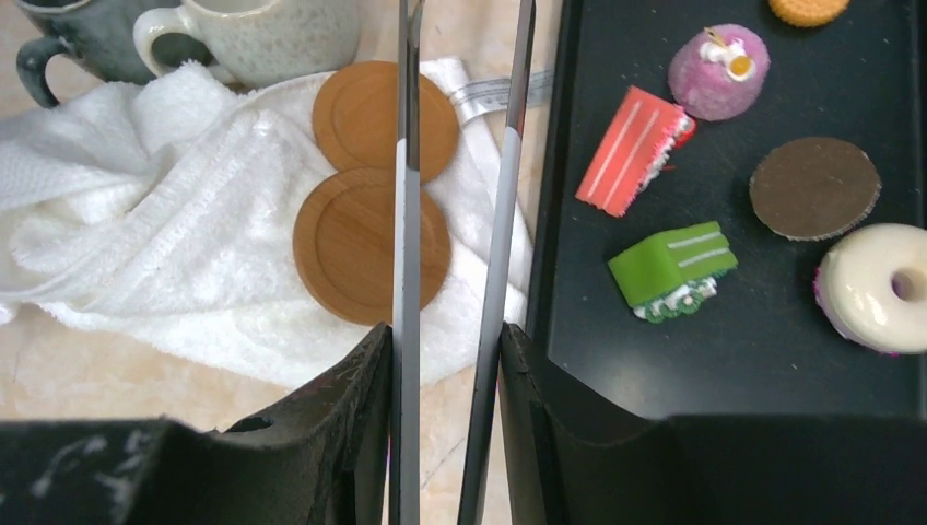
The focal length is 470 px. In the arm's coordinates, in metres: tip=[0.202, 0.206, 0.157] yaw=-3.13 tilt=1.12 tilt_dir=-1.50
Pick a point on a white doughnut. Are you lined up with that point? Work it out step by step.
White doughnut: at (870, 283)
Going straight down, the gripper lands at: (480, 355)
Gap right in the image ≈ 0.206 m
Gap up in the image ≈ 0.035 m
Image right, in the arm's axes = (cos(yaw), sin(yaw)) = (cos(-3.13), sin(-3.13)) = (-1.000, -0.012)
Image up, in the arm's axes = (-sin(yaw), cos(yaw)) = (0.012, -1.000)
Move = gap right · image right + gap up · image up = 0.206 · (-1.000, -0.012) + 0.035 · (0.012, -1.000) = (-0.206, -0.037) m
New position = tip + move = (0.202, 0.206) + (-0.206, -0.037) = (-0.004, 0.169) m
Distance to move = √((-0.206)² + (-0.037)²) = 0.209 m
Lined up (within 0.02 m)? 0.209 ≥ 0.02, so no
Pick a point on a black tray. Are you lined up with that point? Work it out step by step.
Black tray: at (748, 358)
Going straight down, the gripper lands at: (480, 355)
Gap right in the image ≈ 0.155 m
Gap up in the image ≈ -0.002 m
Image right, in the arm's axes = (cos(yaw), sin(yaw)) = (cos(-3.13), sin(-3.13)) = (-1.000, -0.012)
Image up, in the arm's axes = (-sin(yaw), cos(yaw)) = (0.012, -1.000)
Move = gap right · image right + gap up · image up = 0.155 · (-1.000, -0.012) + (-0.002) · (0.012, -1.000) = (-0.155, 0.000) m
New position = tip + move = (0.202, 0.206) + (-0.155, 0.000) = (0.047, 0.206) m
Distance to move = √((-0.155)² + 0.000²) = 0.155 m
Lined up (within 0.02 m)? 0.155 ≥ 0.02, so no
